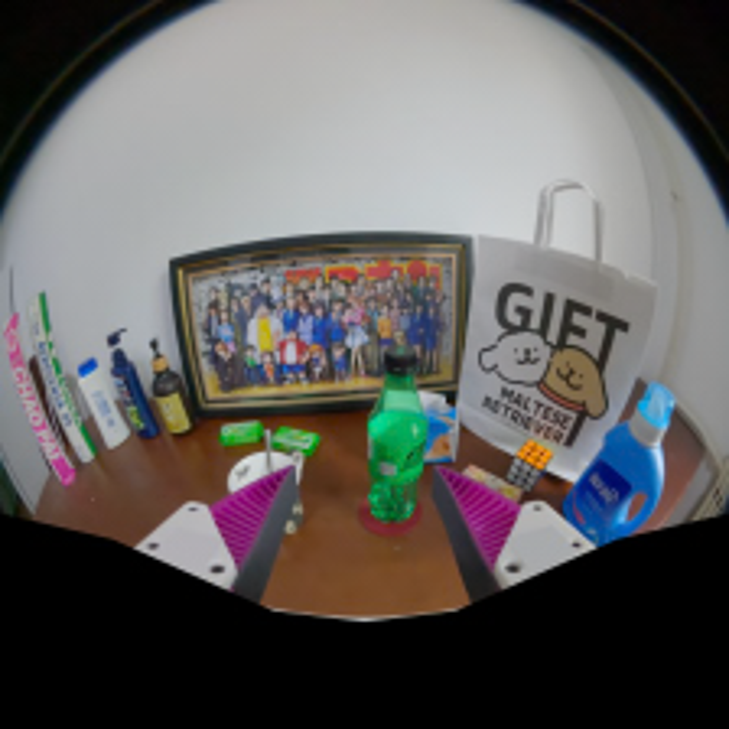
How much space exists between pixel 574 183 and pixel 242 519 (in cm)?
50.5

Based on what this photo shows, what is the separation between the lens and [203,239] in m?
0.489

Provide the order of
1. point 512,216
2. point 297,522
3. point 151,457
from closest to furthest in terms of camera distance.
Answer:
point 297,522 → point 151,457 → point 512,216

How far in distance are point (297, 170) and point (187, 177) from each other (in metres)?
0.256

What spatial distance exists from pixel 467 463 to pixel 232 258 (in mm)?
568

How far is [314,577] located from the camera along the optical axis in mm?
273

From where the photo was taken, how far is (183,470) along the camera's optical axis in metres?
0.421

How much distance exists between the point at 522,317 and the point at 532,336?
0.109ft

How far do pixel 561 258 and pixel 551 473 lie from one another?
13.96 inches

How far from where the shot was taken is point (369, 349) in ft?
1.869

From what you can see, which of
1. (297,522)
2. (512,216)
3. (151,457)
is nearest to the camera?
(297,522)

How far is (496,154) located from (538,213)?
1.067ft

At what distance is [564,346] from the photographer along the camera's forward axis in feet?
1.099

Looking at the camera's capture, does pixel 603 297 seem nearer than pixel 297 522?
Yes

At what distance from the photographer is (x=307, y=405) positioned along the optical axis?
0.572 metres

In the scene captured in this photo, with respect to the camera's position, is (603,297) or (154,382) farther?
(154,382)

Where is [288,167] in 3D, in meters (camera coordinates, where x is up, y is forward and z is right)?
(0.392, 0.454, -0.154)

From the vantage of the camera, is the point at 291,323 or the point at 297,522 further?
the point at 291,323

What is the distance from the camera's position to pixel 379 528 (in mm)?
343

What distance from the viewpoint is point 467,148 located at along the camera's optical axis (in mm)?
461

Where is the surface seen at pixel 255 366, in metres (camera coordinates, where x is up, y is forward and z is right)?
(-0.005, 0.552, -0.223)

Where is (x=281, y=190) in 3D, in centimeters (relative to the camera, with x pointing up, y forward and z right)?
(34.5, 47.4, -16.6)

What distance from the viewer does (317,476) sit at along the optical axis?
1.426ft
